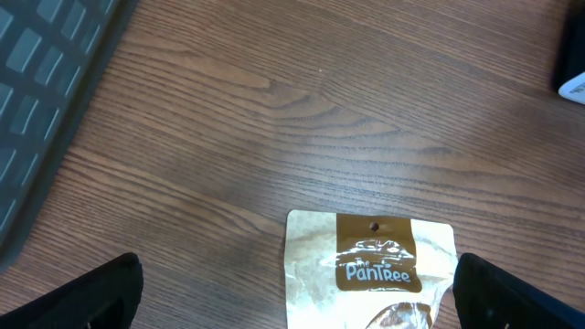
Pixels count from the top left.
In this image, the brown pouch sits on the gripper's right.
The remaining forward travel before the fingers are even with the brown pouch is 11.4 centimeters.
